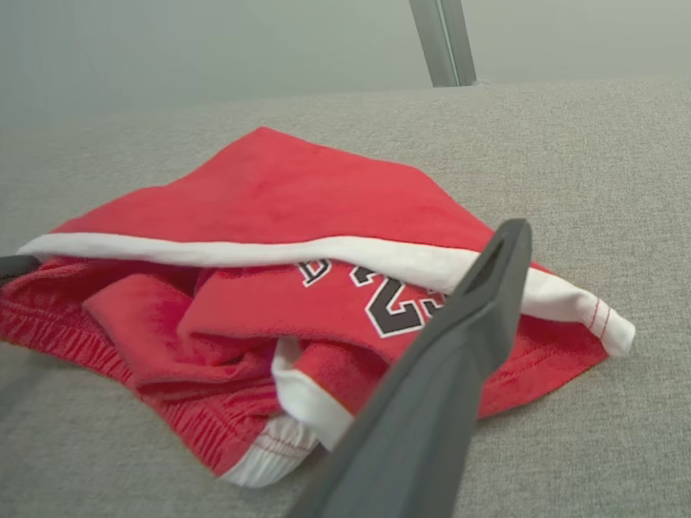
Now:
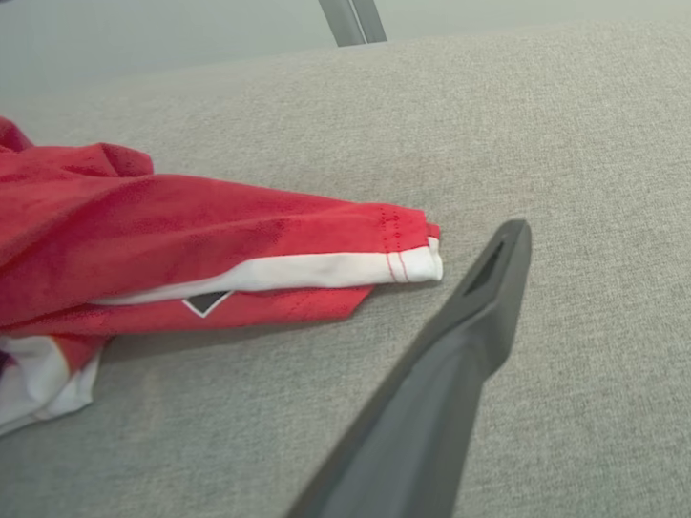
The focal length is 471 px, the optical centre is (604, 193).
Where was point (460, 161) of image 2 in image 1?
[563, 216]
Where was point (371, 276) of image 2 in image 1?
hidden
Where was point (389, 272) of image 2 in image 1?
hidden
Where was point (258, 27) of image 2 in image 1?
[361, 58]
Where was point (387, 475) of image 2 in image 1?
on the gripper
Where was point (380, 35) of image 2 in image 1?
[469, 73]
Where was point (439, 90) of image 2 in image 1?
[540, 141]
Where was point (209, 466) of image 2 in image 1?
hidden
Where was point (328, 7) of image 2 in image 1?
[426, 44]
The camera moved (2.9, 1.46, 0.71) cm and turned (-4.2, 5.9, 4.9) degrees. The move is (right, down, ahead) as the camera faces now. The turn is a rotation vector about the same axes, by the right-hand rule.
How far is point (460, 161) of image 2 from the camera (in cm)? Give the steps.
Match in image 1: (563, 216)
Lens distortion: small
With the camera's turn undone = (563, 216) rotated by (4.2, -5.9, -4.9) degrees = (514, 187)
Parallax in x = 514 - 460 = 54 px
Pixels from centre = 514 - 604 = -90 px
Depth = (focal length · move right - pixels from centre · move ahead) / parallax = (471 · 2.9 - (-90) · 0.71) / 54 = (1365.9 - (-63.9)) / 54 = 1429.8 / 54 = 26.5 cm
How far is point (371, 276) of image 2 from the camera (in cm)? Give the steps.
Match in image 1: hidden, so can't triangulate
Depth ≈ 19.1 cm
